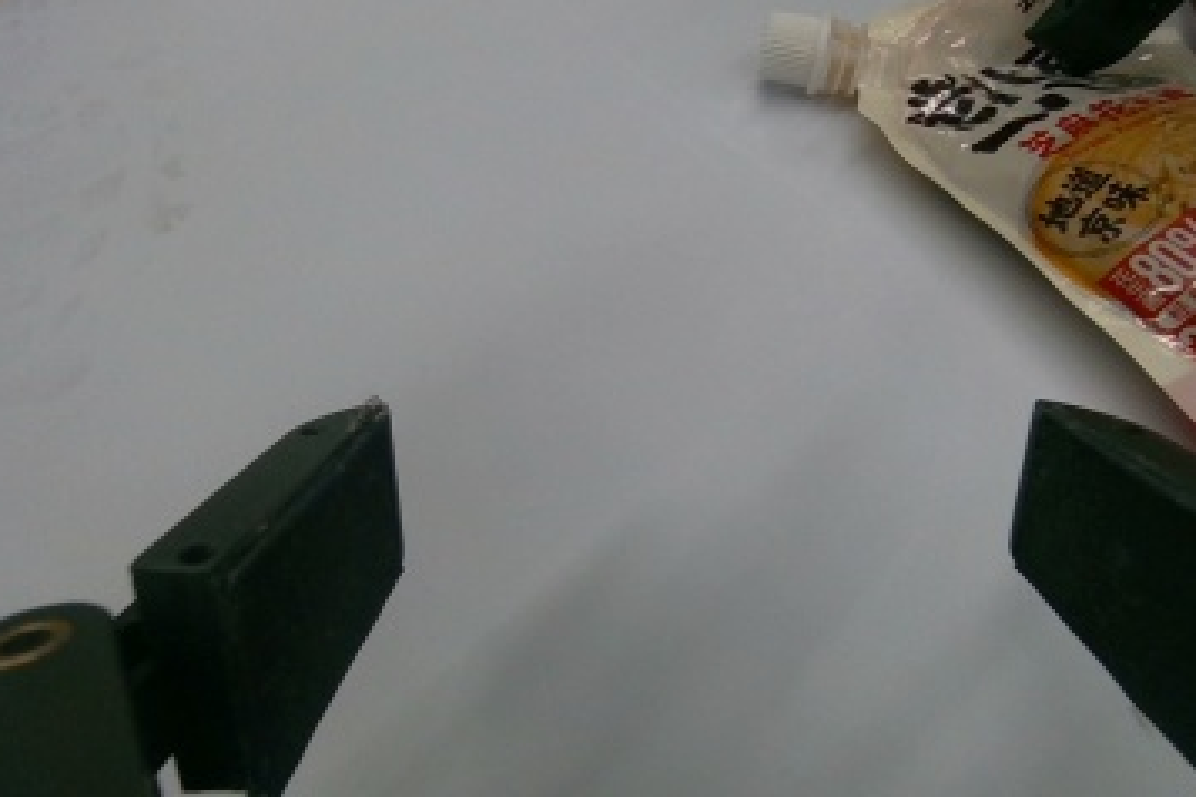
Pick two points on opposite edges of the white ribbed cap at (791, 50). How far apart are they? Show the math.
Real size ≈ 1.6 cm
Edges: (765, 46), (825, 56)
Size in the image = √((825 - 765)² + (56 - 46)²) = 61 px
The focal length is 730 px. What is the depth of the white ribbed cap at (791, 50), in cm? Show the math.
Distance = focal length · real size / size in the image = 730 · 1.6 / 61 = 19.1 cm
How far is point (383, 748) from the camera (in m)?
0.126
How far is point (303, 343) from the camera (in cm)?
17.7
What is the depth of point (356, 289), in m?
0.185
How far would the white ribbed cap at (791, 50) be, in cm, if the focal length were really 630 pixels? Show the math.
Distance = focal length · real size / size in the image = 630 · 1.6 / 61 = 16.5 cm
